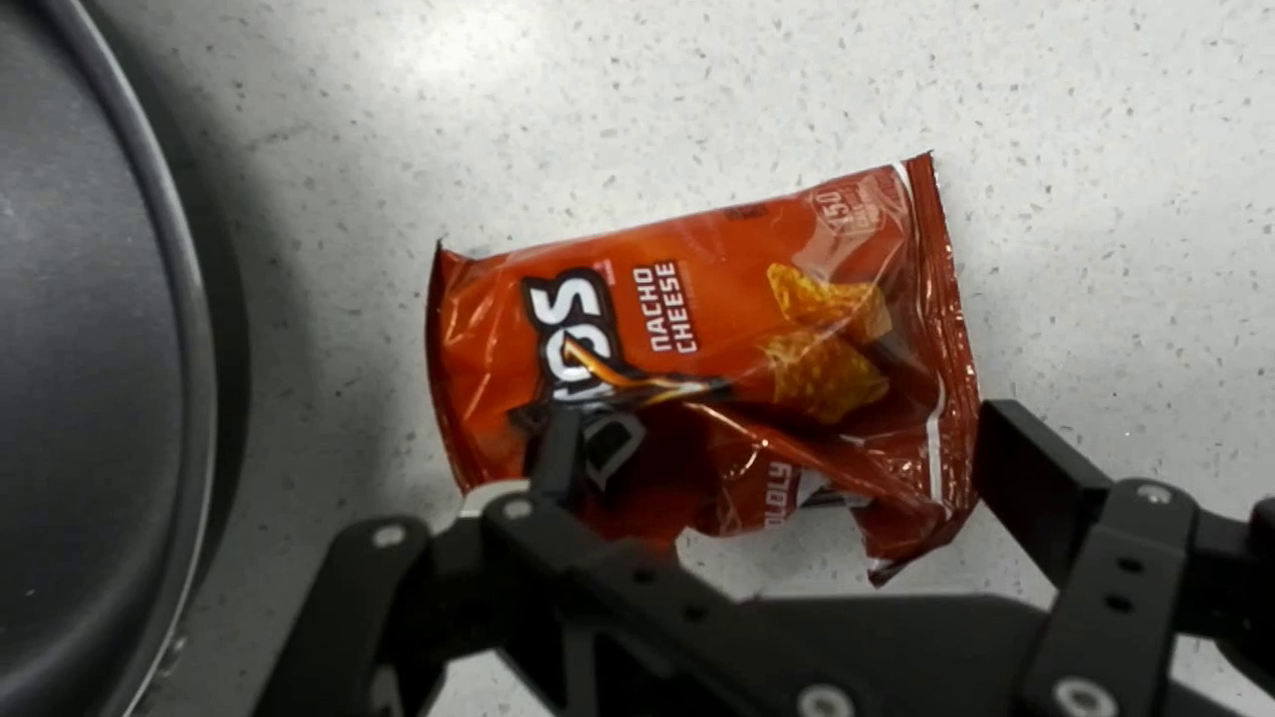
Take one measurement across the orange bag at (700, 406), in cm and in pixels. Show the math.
Physical span ≈ 14.3 cm
Edges: (451, 455), (969, 355)
Span in the image = √((969 - 451)² + (455 - 355)²) = 528 px
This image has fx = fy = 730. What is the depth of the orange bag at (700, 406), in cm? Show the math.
Distance = focal length · physical span / span in the image = 730 · 14.3 / 528 = 19.8 cm
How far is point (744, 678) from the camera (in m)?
0.07
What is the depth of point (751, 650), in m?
0.07
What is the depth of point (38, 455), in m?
0.20
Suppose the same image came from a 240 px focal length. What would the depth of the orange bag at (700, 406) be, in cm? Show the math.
Distance = focal length · physical span / span in the image = 240 · 14.3 / 528 = 6.5 cm
